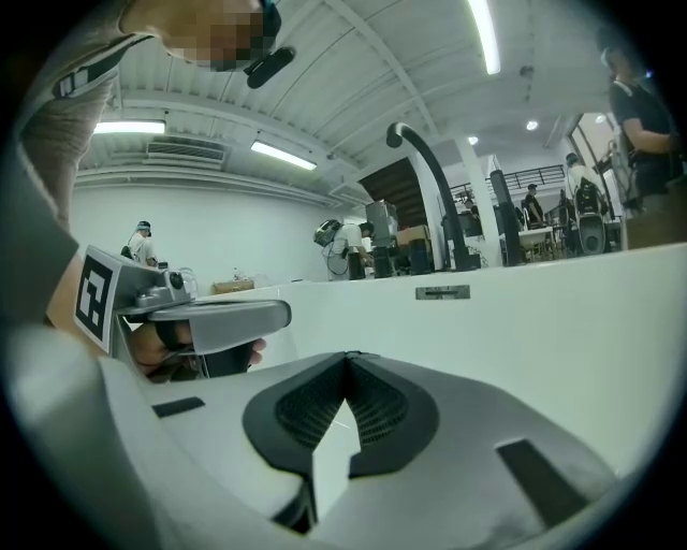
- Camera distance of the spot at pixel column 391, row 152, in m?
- That's 2.63 meters.
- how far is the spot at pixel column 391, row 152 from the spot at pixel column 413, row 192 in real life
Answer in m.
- Looks like 1.26 meters.
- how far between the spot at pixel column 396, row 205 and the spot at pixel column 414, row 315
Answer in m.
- Best guess: 4.36 meters.
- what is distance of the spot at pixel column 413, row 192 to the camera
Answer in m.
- It's 3.53 meters away.
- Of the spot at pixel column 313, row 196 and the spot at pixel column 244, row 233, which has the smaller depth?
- The spot at pixel column 244, row 233, I think.
